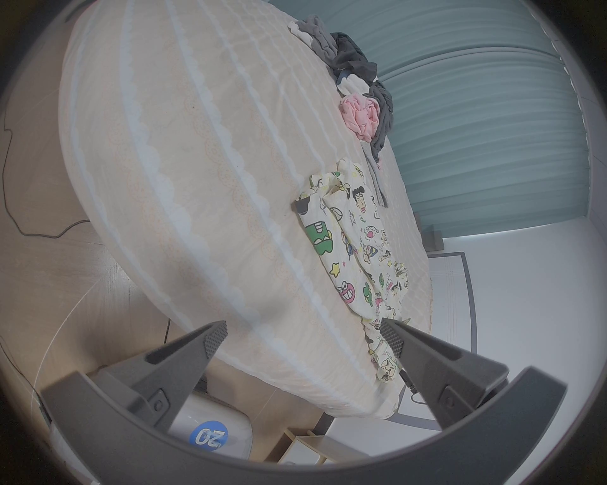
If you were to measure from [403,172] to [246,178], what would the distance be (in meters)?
1.72

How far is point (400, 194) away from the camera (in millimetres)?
920

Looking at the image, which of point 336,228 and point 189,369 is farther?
point 336,228

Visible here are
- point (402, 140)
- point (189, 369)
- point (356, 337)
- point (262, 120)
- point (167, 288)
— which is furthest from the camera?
point (402, 140)

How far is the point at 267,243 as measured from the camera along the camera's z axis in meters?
0.17

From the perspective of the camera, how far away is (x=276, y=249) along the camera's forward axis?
0.597 feet

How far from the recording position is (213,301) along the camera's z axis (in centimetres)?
13.4

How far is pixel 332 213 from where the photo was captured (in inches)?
9.58

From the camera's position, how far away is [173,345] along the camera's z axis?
51 millimetres

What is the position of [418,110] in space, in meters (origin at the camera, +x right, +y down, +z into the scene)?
(0.978, -1.124, 0.958)

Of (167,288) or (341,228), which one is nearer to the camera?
(167,288)

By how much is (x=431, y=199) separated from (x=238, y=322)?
6.333ft

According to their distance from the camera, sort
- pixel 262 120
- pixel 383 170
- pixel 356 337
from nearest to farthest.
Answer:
pixel 262 120 < pixel 356 337 < pixel 383 170

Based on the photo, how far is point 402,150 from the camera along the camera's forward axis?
1.26 m

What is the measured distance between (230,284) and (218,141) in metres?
0.14

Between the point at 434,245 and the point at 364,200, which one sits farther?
the point at 434,245

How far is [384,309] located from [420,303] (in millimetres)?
594

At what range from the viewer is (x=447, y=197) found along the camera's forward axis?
1.28m

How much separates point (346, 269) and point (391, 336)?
0.605 ft

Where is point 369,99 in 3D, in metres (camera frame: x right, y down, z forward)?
(0.203, -0.434, 0.377)

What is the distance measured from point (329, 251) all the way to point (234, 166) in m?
0.16

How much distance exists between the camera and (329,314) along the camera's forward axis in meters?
0.24

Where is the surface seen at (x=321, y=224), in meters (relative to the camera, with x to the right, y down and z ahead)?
(0.025, -0.024, 0.216)
